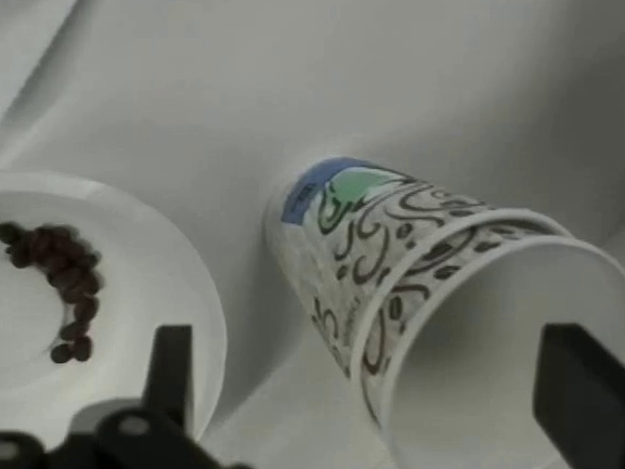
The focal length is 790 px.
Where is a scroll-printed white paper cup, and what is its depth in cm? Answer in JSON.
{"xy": [433, 277], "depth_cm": 22.7}
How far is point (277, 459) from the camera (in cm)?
40.6
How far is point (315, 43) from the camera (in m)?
0.316
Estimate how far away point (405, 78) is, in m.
0.336
